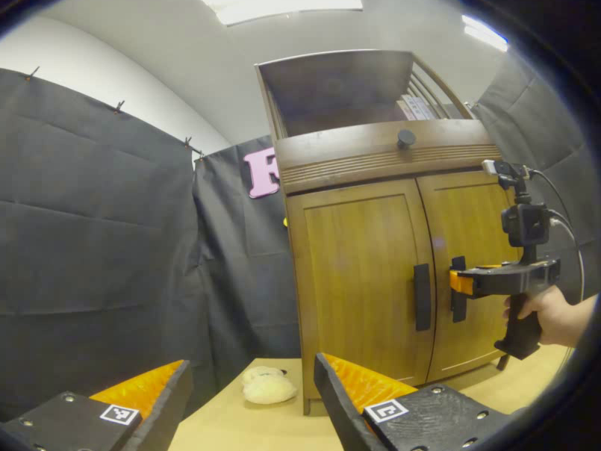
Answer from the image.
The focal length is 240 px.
measured depth of pixel column 434, row 167 ... 444 millimeters
pixel column 160, row 378 depth value ... 81 millimeters
real distance pixel column 319, row 173 to pixel column 434, row 167 ... 257 millimeters
